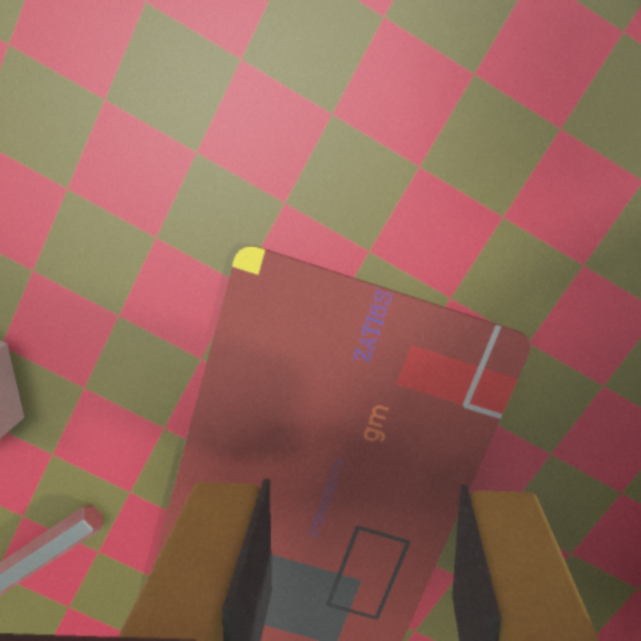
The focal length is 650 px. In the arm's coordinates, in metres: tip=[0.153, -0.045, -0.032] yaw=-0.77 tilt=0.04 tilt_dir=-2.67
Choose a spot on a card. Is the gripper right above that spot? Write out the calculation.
Card: pixel (345, 436)
Where the gripper would land: (367, 463)
Error right in the picture ≈ -0.004 m
Error up in the picture ≈ 0.006 m
Picture right, in the arm's axes = (cos(yaw), sin(yaw)) = (cos(-0.77), sin(-0.77)) = (0.718, -0.696)
Picture up, in the arm's axes = (-sin(yaw), cos(yaw)) = (0.696, 0.718)
Move = error right × picture right + error up × picture up = -0.004 × (0.718, -0.696) + 0.006 × (0.696, 0.718) = (0.001, 0.007) m
Goal = tip + move = (0.153, -0.045) + (0.001, 0.007) = (0.154, -0.038) m
Distance to move = √(0.001² + 0.007²) = 0.007 m
Lined up (within 0.02 m)? 0.007 < 0.02, so yes
